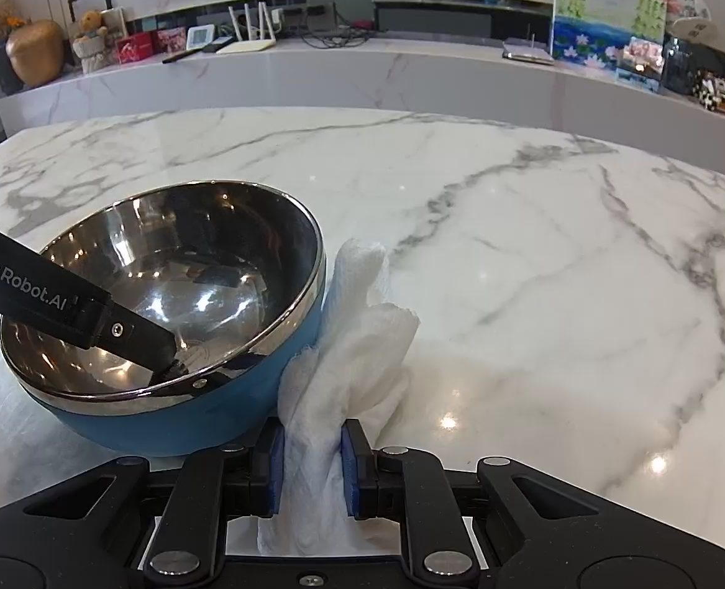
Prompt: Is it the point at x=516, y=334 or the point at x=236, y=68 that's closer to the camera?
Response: The point at x=516, y=334

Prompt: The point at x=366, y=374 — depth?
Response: 14.1 centimeters

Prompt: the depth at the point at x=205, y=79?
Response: 146.8 centimeters

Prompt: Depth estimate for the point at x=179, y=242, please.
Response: 21.0 centimeters

